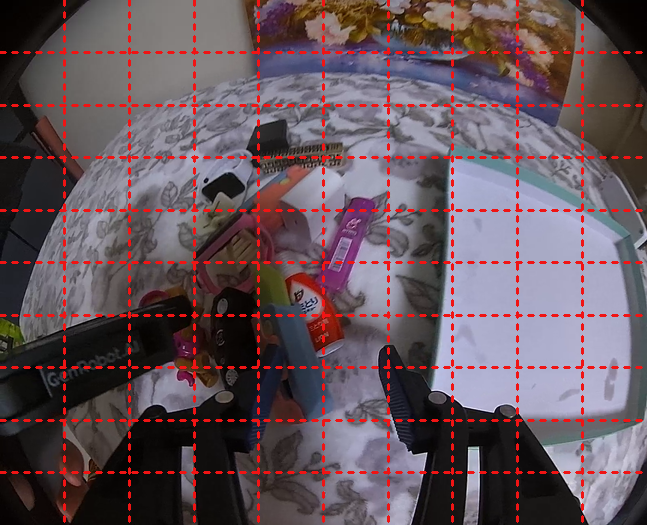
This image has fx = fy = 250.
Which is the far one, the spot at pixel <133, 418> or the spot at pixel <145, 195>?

The spot at pixel <145, 195>

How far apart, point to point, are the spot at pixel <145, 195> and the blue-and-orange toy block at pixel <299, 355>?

About 0.292 metres

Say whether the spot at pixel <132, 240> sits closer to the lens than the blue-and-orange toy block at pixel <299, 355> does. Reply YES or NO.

NO

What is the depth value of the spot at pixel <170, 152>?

About 0.277 metres

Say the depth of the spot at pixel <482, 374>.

About 0.130 metres

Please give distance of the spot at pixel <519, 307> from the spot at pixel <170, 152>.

About 0.452 metres

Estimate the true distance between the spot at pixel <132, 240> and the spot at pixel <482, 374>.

About 0.348 metres

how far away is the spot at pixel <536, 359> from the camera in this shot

About 0.126 metres

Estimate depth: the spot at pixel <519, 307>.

About 0.142 metres

